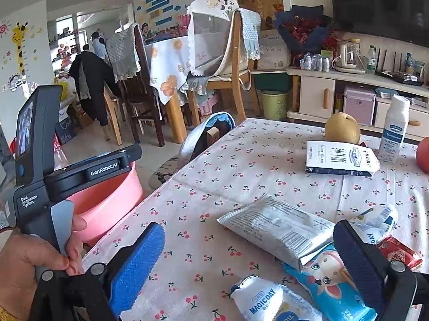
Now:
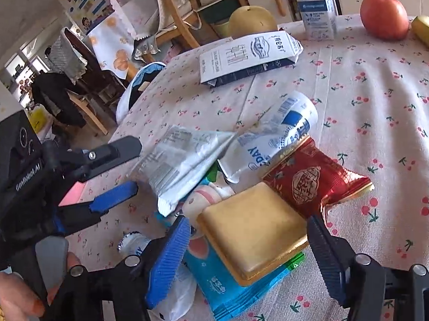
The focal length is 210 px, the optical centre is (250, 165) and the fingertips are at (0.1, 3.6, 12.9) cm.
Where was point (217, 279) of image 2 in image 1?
[349, 311]
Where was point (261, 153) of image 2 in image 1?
[375, 238]
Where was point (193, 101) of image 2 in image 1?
[291, 176]
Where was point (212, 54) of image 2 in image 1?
[319, 146]
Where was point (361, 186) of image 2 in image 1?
[420, 262]
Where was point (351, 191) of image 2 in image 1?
[416, 265]
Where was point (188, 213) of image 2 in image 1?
[325, 268]
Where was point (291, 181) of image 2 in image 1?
[387, 256]
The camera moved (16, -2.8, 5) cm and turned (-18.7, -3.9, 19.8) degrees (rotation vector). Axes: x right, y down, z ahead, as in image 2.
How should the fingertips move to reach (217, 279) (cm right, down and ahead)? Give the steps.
Same point in image 1: (349, 311)
Lens distortion: too large to triangulate
Estimated depth ≈ 12.2 cm
Right of the camera ≈ -2.2 cm
Down from the camera ≈ 7.5 cm
Offset = (right, down, depth) − fingertips = (-2.2, 7.5, 12.2) − (0.1, 3.6, 12.9) = (-2.3, 3.9, -0.7) cm
If I closed now, would that point be between the fingertips? no
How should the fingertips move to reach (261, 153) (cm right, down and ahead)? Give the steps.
Same point in image 1: (375, 238)
Lens distortion: too large to triangulate
Estimated depth ≈ 15.1 cm
Right of the camera = (x − centre x) × depth / focal length = (261 − 250) × 15.1 / 210 = 0.8 cm
Down from the camera = (y − centre y) × depth / focal length = (153 − 165) × 15.1 / 210 = -0.9 cm
Offset = (right, down, depth) − fingertips = (0.8, -0.9, 15.1) − (0.1, 3.6, 12.9) = (0.7, -4.5, 2.2) cm
If I closed now, would that point be between the fingertips? no
